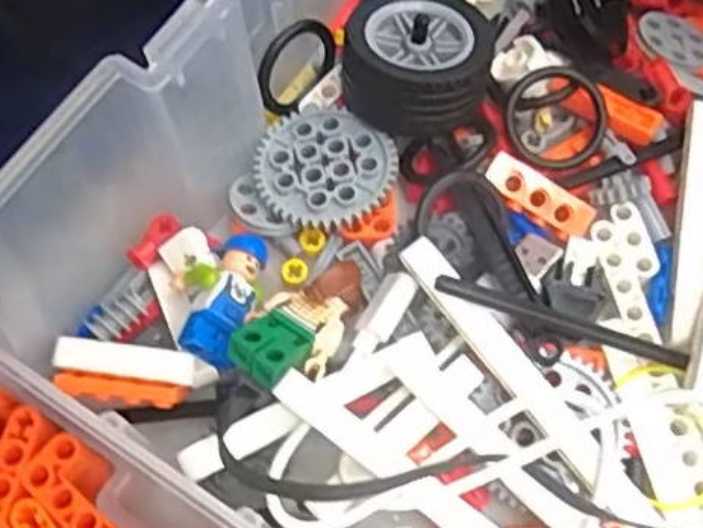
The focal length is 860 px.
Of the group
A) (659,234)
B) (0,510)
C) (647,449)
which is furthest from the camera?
(659,234)

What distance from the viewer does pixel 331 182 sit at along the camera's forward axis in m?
0.242

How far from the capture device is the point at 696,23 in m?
0.264

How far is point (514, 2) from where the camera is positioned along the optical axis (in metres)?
0.276

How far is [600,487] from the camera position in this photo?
0.202 meters

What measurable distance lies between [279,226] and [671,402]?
115 mm

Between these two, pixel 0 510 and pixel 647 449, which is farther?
pixel 647 449

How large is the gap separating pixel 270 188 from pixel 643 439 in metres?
0.120

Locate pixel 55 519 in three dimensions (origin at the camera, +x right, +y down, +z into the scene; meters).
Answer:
(-0.067, 0.058, 0.193)

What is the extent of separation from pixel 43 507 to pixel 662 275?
0.169 m

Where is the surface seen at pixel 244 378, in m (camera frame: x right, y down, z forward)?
(-0.027, 0.029, 0.217)

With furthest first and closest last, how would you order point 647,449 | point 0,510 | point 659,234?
point 659,234
point 647,449
point 0,510

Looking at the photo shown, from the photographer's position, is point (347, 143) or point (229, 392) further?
point (347, 143)

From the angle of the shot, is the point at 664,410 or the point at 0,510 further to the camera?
the point at 664,410

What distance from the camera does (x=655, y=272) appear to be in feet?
0.768

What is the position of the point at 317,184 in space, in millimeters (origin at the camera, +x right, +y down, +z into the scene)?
(-10, -22, 242)

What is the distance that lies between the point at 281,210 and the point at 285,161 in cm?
1.5

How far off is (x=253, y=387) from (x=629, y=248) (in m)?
0.109

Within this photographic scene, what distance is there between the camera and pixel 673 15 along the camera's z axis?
0.263 metres

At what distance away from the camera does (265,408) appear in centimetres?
21.8

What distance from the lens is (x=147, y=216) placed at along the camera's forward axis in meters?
0.242

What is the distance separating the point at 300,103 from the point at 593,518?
143mm

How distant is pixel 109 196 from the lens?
0.243 metres
